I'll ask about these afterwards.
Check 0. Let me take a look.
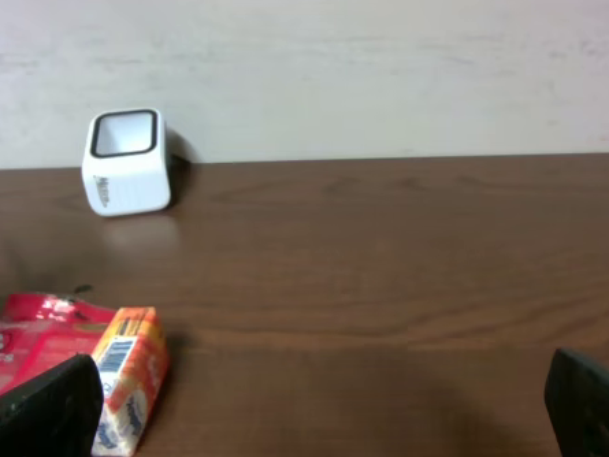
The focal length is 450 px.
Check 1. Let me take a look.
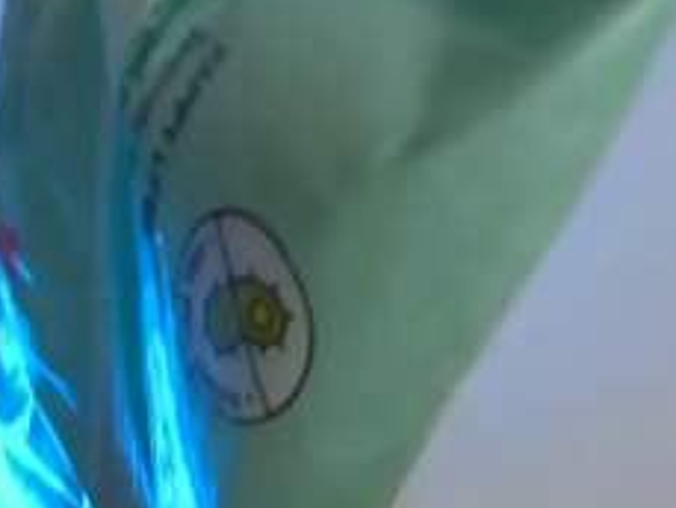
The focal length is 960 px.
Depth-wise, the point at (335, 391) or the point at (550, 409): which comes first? the point at (335, 391)
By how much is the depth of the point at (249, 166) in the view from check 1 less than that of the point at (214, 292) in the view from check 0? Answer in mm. 302 millimetres
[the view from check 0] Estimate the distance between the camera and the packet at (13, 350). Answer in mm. 287 millimetres
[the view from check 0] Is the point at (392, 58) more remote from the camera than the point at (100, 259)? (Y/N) Y
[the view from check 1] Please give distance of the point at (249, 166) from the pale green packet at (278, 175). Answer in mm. 3 millimetres
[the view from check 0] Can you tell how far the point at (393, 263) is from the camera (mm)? 395 millimetres
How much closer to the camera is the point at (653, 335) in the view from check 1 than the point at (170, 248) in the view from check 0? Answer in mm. 182 millimetres
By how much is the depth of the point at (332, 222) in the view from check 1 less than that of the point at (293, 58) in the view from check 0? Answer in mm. 466 millimetres
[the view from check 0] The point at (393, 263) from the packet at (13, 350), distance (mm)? 292 millimetres
